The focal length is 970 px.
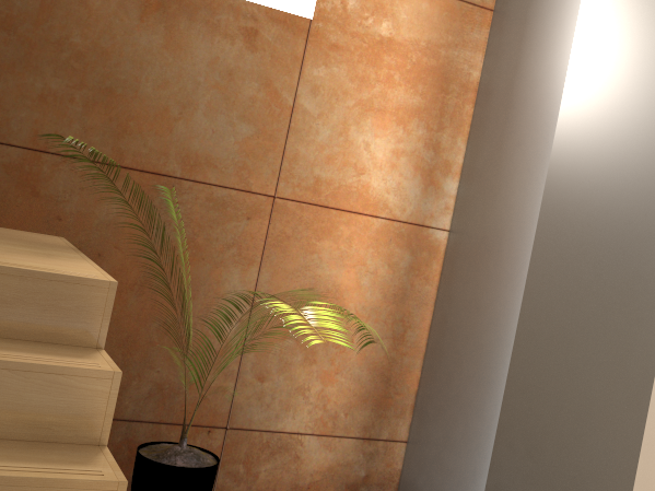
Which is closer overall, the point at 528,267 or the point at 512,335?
the point at 528,267

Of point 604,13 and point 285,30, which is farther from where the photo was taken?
point 285,30

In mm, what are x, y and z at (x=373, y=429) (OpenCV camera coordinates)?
(195, 766, 4120)

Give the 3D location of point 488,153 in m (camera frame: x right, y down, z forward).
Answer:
(0.66, -0.38, 3.95)

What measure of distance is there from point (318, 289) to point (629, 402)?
1.42 meters

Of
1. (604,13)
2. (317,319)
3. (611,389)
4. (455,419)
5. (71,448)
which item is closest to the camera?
(71,448)

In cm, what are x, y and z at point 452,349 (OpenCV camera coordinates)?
(51, 42, 397)

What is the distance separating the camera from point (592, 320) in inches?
121

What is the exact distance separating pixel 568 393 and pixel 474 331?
29.6 inches

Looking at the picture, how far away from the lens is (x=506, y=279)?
145 inches

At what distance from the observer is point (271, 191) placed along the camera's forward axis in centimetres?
381

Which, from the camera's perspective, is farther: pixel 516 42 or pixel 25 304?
pixel 516 42

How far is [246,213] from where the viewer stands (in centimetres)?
378

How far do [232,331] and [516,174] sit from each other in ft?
4.14

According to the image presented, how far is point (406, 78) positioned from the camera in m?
3.97

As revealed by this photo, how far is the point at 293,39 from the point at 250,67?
0.21m

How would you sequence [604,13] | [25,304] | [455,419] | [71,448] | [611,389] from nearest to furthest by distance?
[71,448] → [25,304] → [611,389] → [604,13] → [455,419]

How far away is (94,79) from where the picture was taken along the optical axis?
3500 millimetres

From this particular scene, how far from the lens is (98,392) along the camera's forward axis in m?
2.39

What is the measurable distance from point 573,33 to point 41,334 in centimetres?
217

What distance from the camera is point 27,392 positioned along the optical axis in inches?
91.4

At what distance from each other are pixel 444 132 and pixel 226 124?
0.95m

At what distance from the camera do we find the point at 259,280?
12.6 feet
